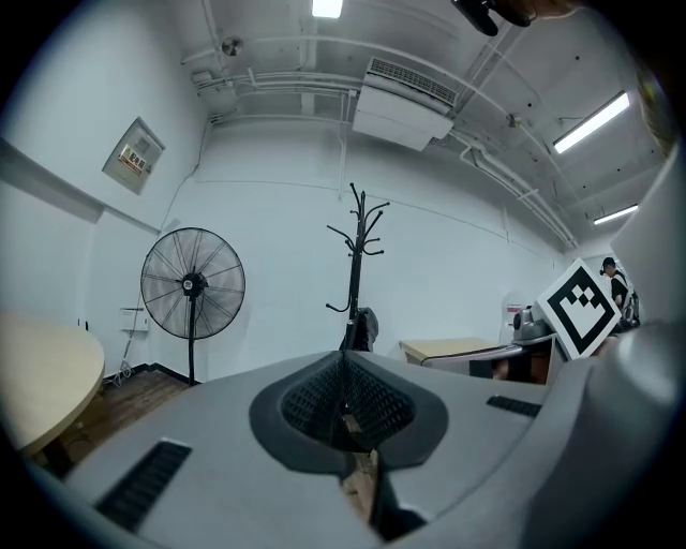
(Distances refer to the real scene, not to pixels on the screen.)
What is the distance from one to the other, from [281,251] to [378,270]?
0.948 metres

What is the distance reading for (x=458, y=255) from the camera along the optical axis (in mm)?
1747

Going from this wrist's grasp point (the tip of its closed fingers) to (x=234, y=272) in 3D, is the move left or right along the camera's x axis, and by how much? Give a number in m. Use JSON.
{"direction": "left", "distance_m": 0.803}

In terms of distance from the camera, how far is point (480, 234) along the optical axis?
1.875 m

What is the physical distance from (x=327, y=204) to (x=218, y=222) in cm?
114.8

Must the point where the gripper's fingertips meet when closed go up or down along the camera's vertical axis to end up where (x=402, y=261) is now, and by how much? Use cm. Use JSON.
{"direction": "up", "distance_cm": 16.3}

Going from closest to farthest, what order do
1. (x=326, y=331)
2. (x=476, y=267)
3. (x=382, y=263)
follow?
(x=326, y=331)
(x=382, y=263)
(x=476, y=267)

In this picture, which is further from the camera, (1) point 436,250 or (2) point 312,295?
(1) point 436,250

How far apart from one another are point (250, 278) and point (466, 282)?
2399 millimetres

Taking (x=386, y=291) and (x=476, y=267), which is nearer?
(x=386, y=291)

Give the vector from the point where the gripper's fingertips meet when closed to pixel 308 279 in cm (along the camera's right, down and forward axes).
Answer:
(-32.2, 1.6, 134.6)

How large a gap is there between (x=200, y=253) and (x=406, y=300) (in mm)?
1840

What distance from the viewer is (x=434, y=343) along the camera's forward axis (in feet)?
4.519

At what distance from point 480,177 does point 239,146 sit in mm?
3717

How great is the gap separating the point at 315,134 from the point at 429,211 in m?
1.718

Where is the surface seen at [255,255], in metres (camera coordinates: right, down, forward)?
(-0.813, -0.149, 1.410)

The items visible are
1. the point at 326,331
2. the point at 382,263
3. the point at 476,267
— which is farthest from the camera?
the point at 476,267

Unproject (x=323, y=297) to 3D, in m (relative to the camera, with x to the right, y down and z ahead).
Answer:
(-0.177, 0.235, 1.452)

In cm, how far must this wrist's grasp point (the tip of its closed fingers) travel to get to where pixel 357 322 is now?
72.4

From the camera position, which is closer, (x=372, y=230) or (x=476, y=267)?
(x=372, y=230)

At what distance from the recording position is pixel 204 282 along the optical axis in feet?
3.313

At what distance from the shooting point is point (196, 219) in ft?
4.426

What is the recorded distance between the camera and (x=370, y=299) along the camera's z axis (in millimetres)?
1508

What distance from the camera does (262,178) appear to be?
1.514 metres

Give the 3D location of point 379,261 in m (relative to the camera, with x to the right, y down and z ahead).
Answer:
(0.368, -0.105, 1.577)

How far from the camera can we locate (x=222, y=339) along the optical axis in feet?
4.121

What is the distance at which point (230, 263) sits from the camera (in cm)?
106.5
